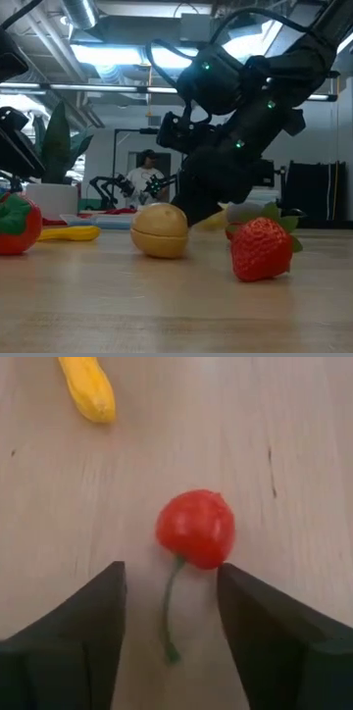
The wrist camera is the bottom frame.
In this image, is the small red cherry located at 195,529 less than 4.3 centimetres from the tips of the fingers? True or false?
True.

